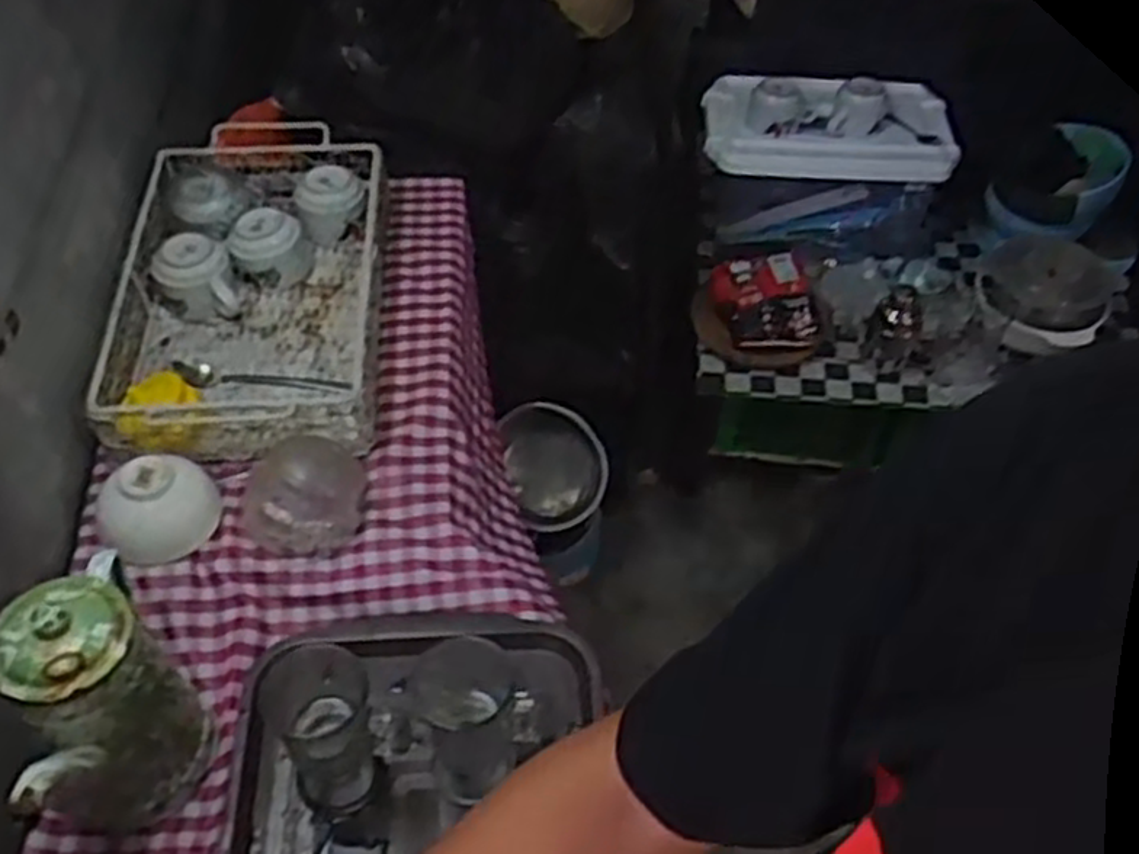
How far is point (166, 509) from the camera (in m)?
0.941
